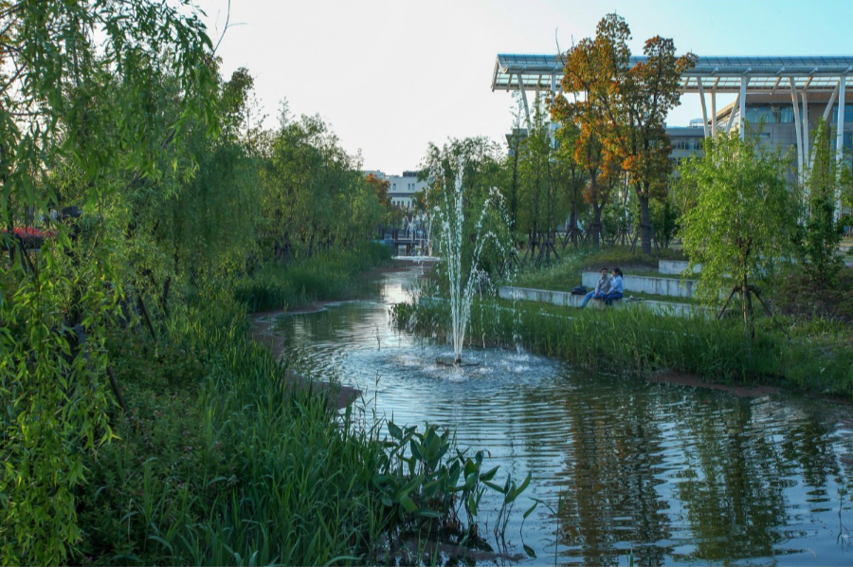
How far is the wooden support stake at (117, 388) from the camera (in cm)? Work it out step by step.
Edge pixels: (107, 365), (125, 412)
Actual span ≈ 34.9 cm
Apparent span = √((125 − 107)² + (412 − 365)²) = 50 px
Focal length ≈ 760 px
Depth = focal length × actual span ÷ apparent span = 760 × 34.9 ÷ 50 = 530.5 cm
